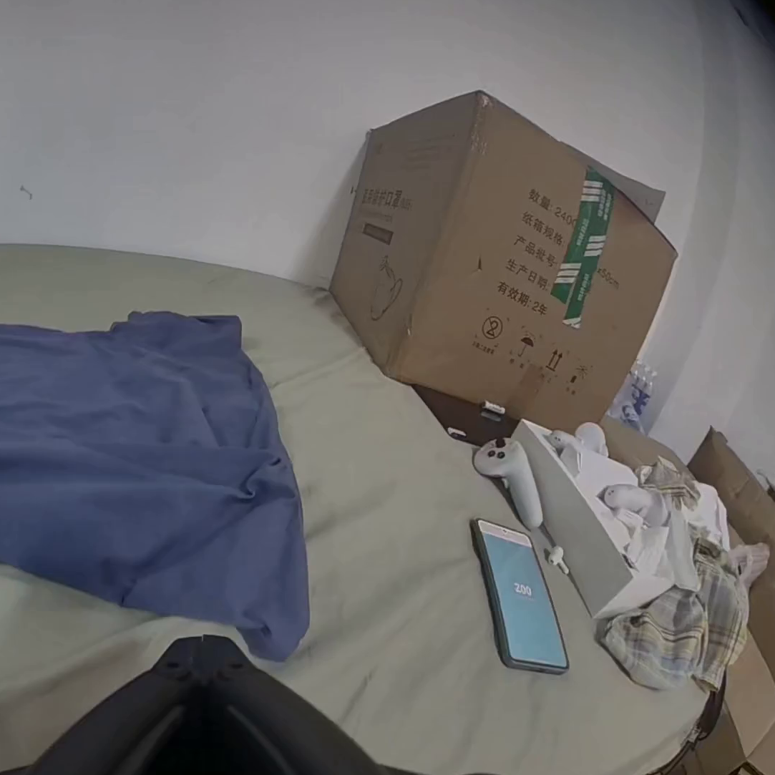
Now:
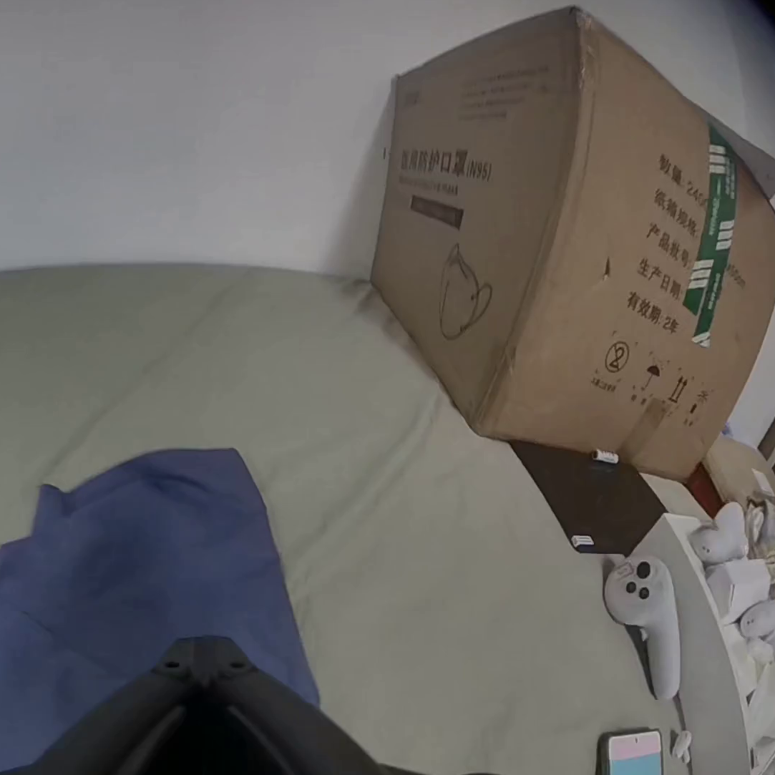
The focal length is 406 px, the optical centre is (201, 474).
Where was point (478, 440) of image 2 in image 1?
[386, 379]
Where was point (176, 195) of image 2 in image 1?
[183, 203]
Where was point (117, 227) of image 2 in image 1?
[131, 222]
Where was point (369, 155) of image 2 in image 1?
[339, 190]
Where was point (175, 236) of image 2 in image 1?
[177, 236]
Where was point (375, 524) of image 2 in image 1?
[305, 393]
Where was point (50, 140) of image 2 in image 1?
[89, 143]
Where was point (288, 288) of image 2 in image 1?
[261, 284]
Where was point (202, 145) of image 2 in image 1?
[209, 167]
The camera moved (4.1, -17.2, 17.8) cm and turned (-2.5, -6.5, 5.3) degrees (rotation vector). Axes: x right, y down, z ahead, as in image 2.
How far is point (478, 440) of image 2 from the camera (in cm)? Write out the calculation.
Same point in image 1: (386, 379)
Lens distortion: too large to triangulate
Depth: about 37.6 cm
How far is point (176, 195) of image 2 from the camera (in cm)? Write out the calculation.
Same point in image 1: (183, 203)
Lens distortion: too large to triangulate
Depth: about 75.8 cm
